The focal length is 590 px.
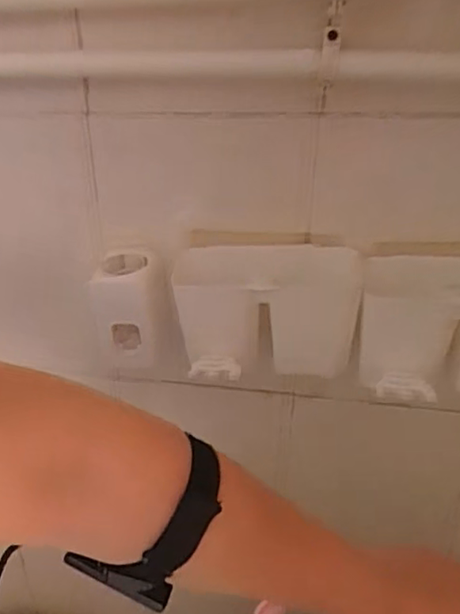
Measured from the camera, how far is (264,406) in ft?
2.210

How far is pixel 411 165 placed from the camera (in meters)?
0.517

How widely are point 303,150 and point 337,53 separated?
0.364 feet

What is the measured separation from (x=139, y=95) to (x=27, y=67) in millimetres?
91

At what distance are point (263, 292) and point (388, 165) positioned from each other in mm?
152

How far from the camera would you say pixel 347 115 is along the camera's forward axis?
1.592 ft

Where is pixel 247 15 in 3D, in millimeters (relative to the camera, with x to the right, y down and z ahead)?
(11, -209, 432)

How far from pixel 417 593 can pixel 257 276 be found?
0.869ft

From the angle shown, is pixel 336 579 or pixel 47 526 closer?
pixel 47 526

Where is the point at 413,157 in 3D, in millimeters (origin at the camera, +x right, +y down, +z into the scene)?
(148, -123, 509)

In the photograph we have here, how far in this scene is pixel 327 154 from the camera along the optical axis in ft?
1.764

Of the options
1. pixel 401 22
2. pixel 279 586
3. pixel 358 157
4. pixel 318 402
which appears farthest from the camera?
pixel 318 402

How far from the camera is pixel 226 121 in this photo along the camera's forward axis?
504mm

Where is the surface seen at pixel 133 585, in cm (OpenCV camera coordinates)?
(-5.8, 16.8, 34.8)

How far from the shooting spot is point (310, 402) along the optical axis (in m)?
0.665

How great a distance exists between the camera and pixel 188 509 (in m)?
0.309

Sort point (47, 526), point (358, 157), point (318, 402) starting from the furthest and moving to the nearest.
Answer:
point (318, 402) > point (358, 157) > point (47, 526)

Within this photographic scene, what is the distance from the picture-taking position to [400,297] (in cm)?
51.5

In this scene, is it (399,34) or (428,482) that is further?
(428,482)

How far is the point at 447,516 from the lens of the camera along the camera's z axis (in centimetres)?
71.3

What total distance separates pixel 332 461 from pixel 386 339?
0.767ft

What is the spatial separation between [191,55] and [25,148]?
7.85 inches
